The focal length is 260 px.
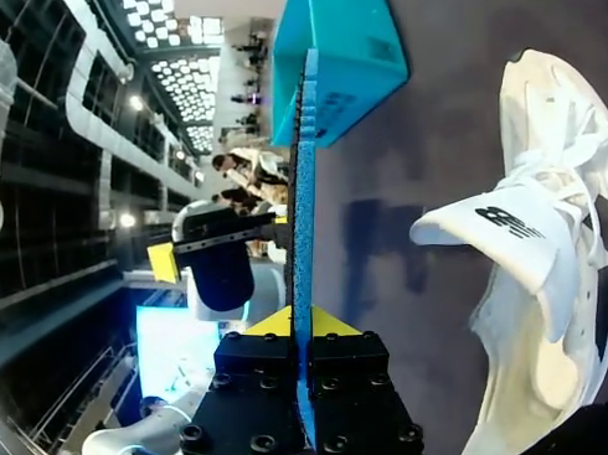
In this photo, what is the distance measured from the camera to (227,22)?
4931 mm

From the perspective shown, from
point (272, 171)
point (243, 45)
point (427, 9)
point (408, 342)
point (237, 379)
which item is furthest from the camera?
point (243, 45)

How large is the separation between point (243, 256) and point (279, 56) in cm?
61.5

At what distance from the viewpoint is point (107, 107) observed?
465.3 cm

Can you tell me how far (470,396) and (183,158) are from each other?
8.47 meters

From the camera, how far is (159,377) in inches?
56.71

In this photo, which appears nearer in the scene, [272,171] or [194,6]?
[272,171]

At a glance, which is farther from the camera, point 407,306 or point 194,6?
point 194,6

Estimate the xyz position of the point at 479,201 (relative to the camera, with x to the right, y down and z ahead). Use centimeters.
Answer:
(5.9, -0.8, 7.4)

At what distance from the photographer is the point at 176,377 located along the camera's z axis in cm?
148.1

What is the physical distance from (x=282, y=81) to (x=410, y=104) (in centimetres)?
42.9

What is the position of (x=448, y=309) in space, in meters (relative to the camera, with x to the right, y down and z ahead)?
(0.174, 0.102, 0.271)

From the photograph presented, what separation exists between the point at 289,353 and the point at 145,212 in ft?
26.47

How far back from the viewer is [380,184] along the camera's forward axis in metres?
0.42

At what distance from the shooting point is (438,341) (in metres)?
0.28

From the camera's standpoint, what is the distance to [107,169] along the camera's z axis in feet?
16.40

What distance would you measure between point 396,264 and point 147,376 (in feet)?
6.34

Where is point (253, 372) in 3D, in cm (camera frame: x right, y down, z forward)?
(-1.7, 4.9, 7.7)

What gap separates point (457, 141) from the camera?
245 mm

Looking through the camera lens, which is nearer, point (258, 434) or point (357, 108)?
point (258, 434)

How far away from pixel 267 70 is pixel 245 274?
273.72 inches

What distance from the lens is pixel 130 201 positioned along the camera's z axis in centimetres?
608.5

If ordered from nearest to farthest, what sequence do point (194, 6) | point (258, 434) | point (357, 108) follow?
point (258, 434), point (357, 108), point (194, 6)
